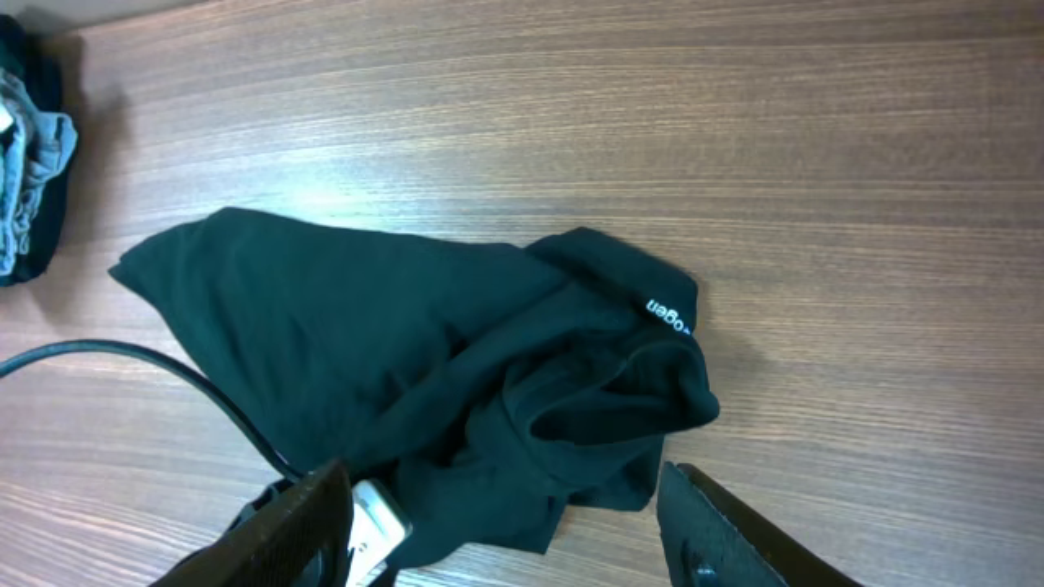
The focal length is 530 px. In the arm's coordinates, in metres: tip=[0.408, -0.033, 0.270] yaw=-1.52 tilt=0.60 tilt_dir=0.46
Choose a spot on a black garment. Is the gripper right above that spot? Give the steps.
Black garment: at (477, 367)
Where the gripper would land: (624, 394)
Offset right in the image: about -0.090 m
Offset up in the image: about 0.015 m
Image right, in the arm's axes = (cos(yaw), sin(yaw)) = (cos(-1.52), sin(-1.52)) = (0.051, -0.999)
Image up, in the arm's axes = (-sin(yaw), cos(yaw)) = (0.999, 0.051)
Move = offset right * image right + offset up * image up = -0.090 * (0.051, -0.999) + 0.015 * (0.999, 0.051) = (0.010, 0.091) m
Target = tip + move = (0.408, -0.033) + (0.010, 0.091) = (0.418, 0.058) m
Distance to move = sqrt(0.010^2 + 0.091^2) = 0.092 m
Lined up (within 0.02 m)? 0.092 >= 0.02, so no
